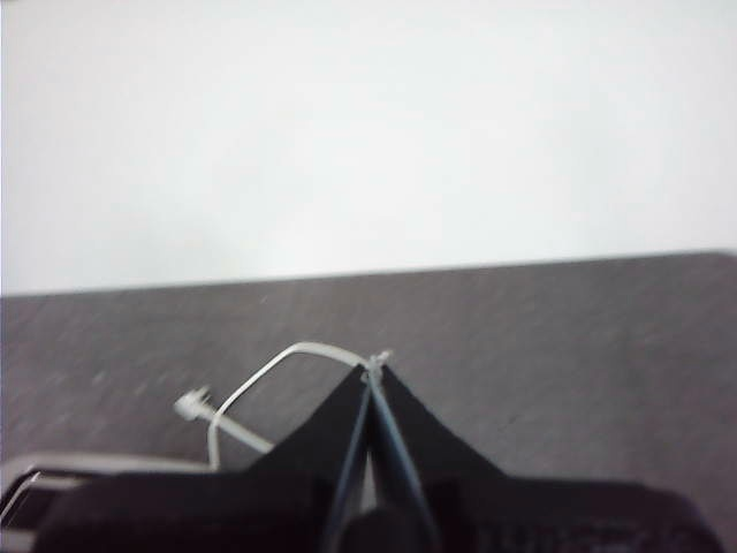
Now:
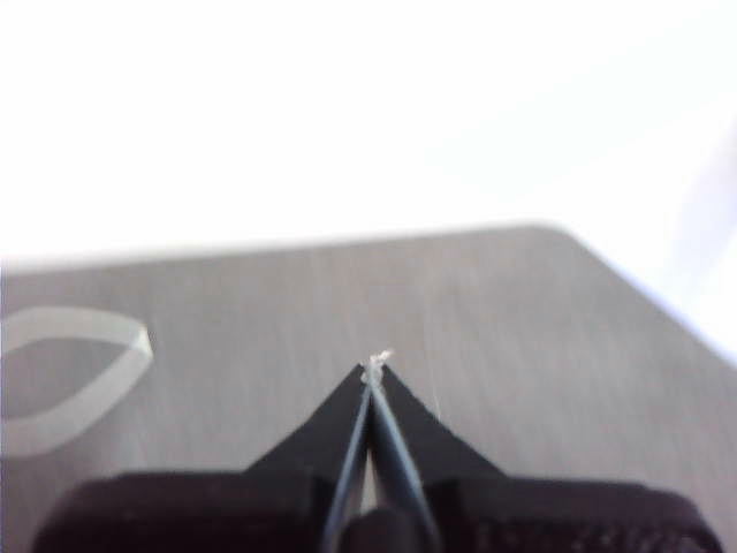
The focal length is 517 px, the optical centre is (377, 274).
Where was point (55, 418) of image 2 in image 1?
hidden
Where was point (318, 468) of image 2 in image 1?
on the gripper
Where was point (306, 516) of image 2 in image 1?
on the gripper
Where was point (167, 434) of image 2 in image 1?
hidden
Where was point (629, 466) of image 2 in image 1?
out of view
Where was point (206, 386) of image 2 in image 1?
hidden
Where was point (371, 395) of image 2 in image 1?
on the gripper
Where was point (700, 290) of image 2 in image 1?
out of view
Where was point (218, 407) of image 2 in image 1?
hidden
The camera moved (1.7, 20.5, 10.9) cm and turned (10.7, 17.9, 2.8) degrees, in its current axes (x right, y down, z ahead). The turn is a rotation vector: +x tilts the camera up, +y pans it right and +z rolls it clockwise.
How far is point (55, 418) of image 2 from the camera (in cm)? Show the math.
Match in image 1: hidden, so can't triangulate
Estimated depth ≈ 44.2 cm
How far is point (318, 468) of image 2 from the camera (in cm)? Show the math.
Match in image 1: it moves with the camera, so can't triangulate
Estimated depth ≈ 8.0 cm
